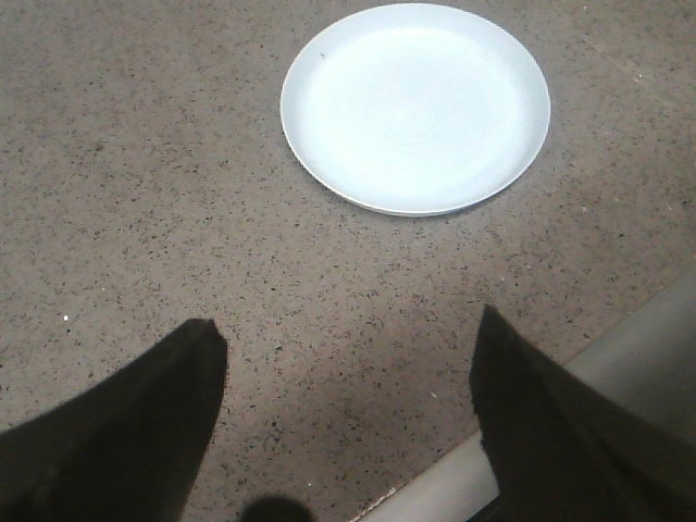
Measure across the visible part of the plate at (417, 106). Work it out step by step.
Physical size ≈ 18.3 cm
Opposite edges: (281, 109), (549, 109)
Size in the image = 549 - 281 = 268 px
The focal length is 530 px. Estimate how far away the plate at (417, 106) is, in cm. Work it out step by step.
Depth = focal length · physical size / size in the image = 530 · 18.3 / 268 = 36.2 cm
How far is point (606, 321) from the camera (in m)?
0.311
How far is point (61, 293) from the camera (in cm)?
33.3
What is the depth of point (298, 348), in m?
0.310
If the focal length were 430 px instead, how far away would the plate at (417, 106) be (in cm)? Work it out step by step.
Depth = focal length · physical size / size in the image = 430 · 18.3 / 268 = 29.4 cm
